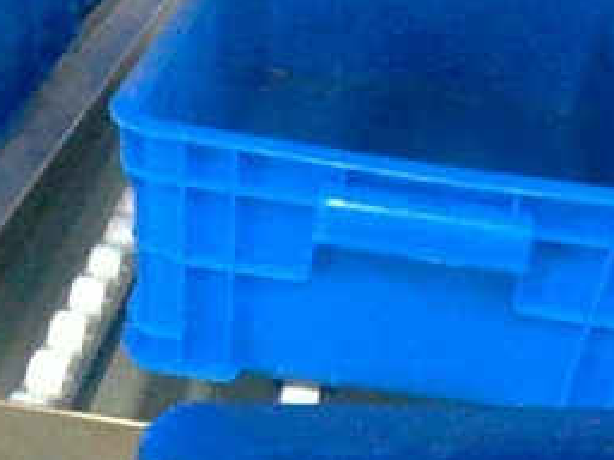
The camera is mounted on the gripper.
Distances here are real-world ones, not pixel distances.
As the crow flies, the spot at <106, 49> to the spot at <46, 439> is 48.6 cm.
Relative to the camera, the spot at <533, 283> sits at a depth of 49.0 cm.
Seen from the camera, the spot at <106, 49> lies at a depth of 91.2 cm.
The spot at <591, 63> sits 82.7 cm from the camera.
